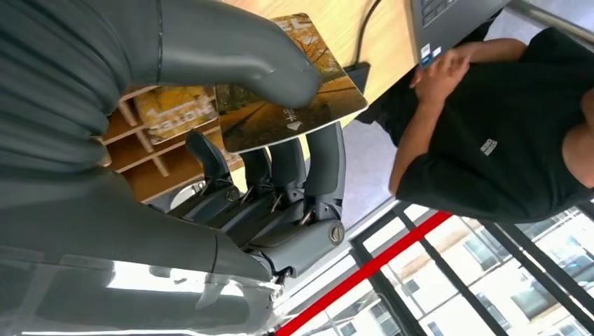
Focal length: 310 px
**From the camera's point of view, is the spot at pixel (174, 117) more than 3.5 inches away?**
yes

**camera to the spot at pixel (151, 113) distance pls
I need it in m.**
0.176 metres

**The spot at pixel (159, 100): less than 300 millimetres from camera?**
yes

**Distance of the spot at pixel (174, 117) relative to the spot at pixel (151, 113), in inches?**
0.5 inches

